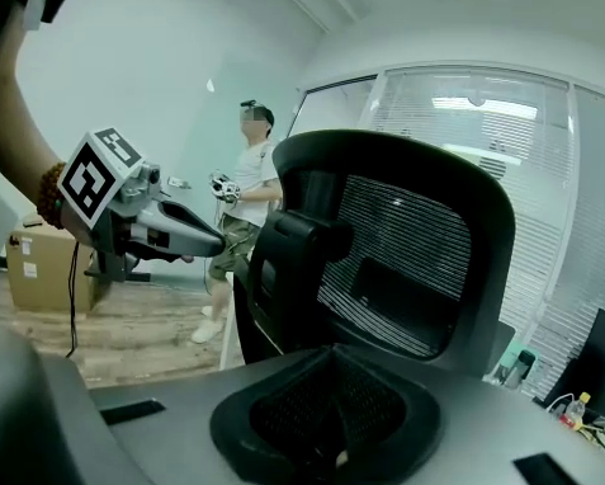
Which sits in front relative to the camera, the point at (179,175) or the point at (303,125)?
point at (179,175)
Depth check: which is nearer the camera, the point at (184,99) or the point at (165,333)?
point at (165,333)
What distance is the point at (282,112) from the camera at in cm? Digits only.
192
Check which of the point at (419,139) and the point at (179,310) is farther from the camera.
point at (179,310)
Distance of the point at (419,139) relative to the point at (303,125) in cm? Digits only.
137
